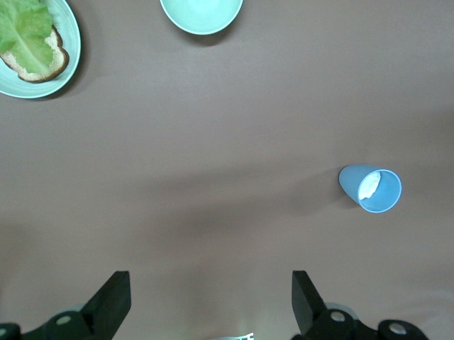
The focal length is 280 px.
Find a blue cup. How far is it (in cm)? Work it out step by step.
Position in the image: (385, 197)
Opposite edges: (363, 208), (374, 166)
Apparent size = √((374 - 363)² + (208 - 166)²) = 43 px
Real size ≈ 8.1 cm
Distance = focal length · real size / apparent size = 280 · 8.1 / 43 = 52.7 cm
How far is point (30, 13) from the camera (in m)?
0.443
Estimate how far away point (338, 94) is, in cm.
52.7
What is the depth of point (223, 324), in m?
0.632
